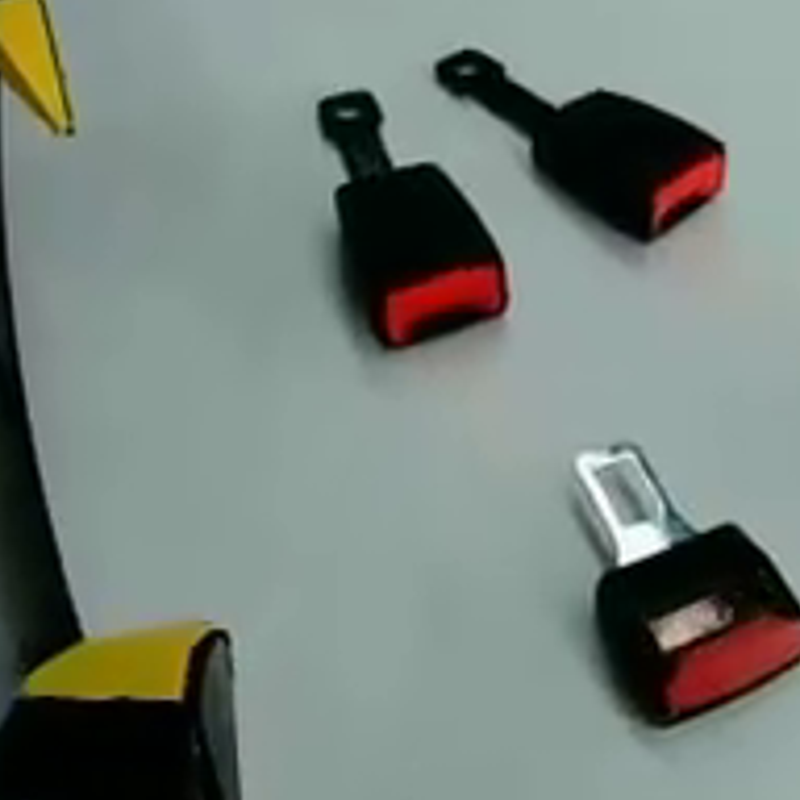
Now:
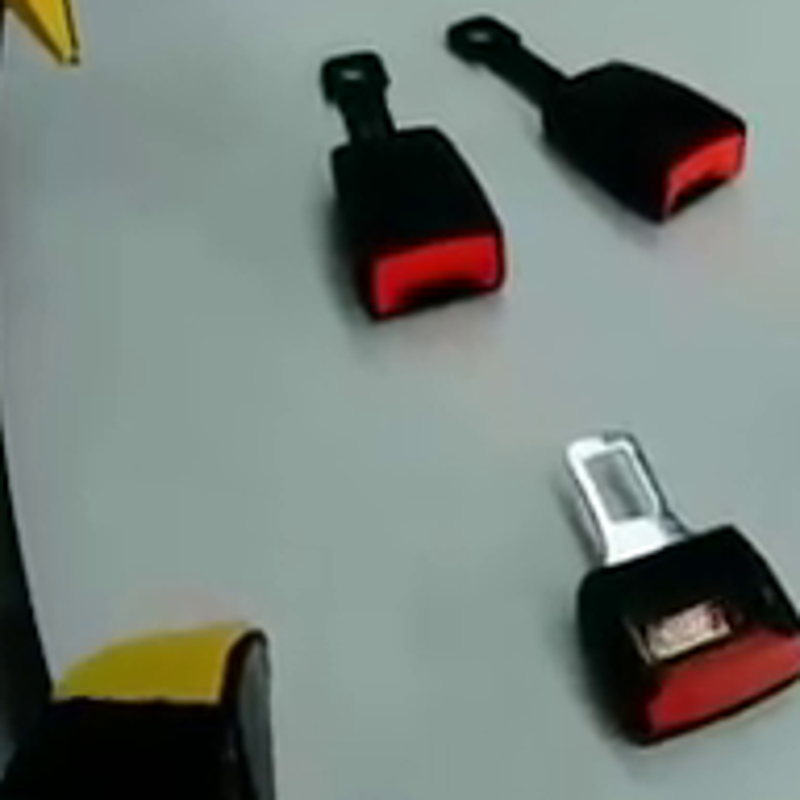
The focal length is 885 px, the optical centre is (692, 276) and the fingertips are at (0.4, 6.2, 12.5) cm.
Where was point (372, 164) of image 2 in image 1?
[374, 201]
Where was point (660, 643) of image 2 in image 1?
[673, 633]
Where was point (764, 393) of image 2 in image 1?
[755, 400]
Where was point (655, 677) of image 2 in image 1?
[671, 663]
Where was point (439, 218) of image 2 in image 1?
[443, 249]
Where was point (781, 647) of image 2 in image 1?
[784, 631]
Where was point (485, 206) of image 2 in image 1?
[484, 235]
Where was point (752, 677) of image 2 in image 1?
[759, 659]
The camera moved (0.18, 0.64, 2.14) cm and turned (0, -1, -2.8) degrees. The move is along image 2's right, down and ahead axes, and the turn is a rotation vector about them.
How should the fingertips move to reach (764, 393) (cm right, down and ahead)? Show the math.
In image 1: (755, 400)
Lens distortion: small
With the camera's turn undone = (755, 400) rotated by (0, 1, 2.8) degrees = (764, 403)
Parallax in y = 403 − 393 = 10 px
Pixels from centre = 403 − 276 = 127 px
Depth = (focal length × move down − pixels from centre × move ahead) ÷ parallax = (885 × 0.64 − 127 × 2.14) ÷ 10 = (566.4 − 271.78) ÷ 10 = 294.62 ÷ 10 = 29.5 cm
Right of the camera = (x − centre x) × depth ÷ focal length = (764 − 692) × 29.5 ÷ 885 = 2.4 cm
Down from the camera = (y − centre y) × depth ÷ focal length = (393 − 276) × 29.5 ÷ 885 = 3.9 cm
Offset = (right, down, depth) − fingertips = (2.4, 3.9, 29.5) − (0.4, 6.2, 12.5) = (2.0, -2.3, 17.0) cm
Would the fingertips close on that exact spot? no
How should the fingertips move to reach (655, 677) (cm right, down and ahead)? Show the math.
In image 1: (671, 663)
Lens distortion: too large to triangulate
Depth by eye ≈ 20.2 cm
Right of the camera ≈ -0.9 cm
Down from the camera ≈ 9.9 cm
Offset = (right, down, depth) − fingertips = (-0.9, 9.9, 20.2) − (0.4, 6.2, 12.5) = (-1.3, 3.7, 7.7) cm
Would the fingertips close on that exact spot? no
